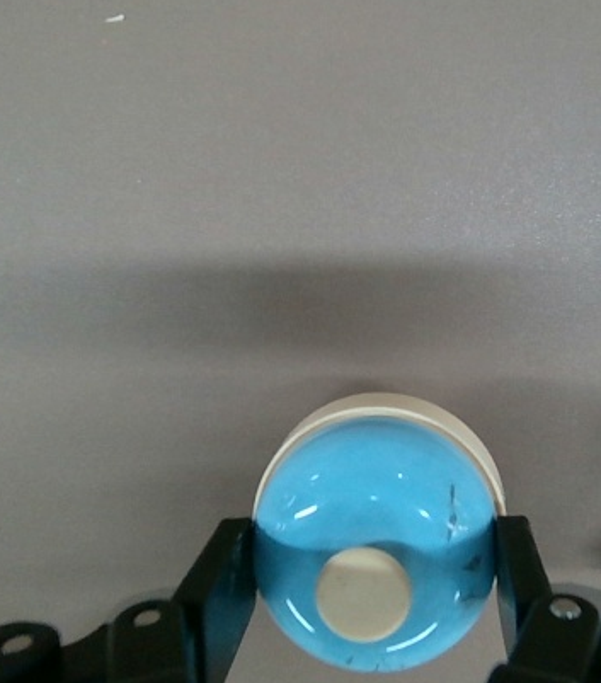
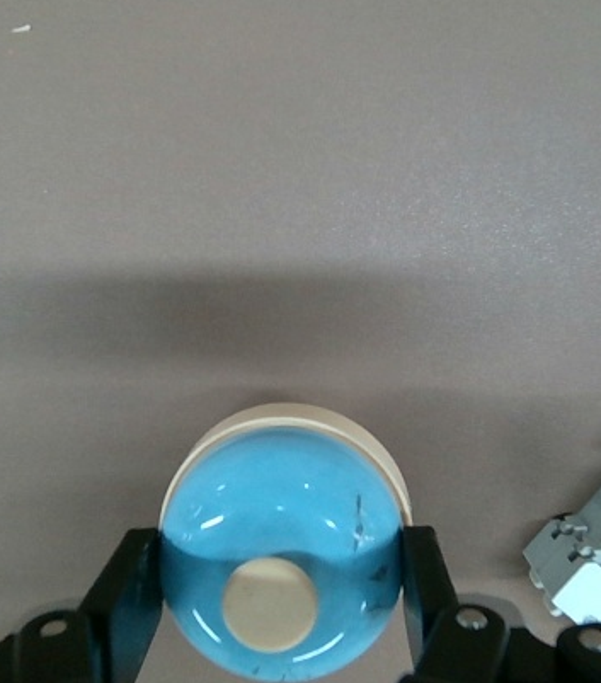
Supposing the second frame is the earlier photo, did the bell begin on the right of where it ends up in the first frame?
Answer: no
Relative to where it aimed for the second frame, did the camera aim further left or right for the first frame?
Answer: left
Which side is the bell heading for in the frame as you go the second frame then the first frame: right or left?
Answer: right
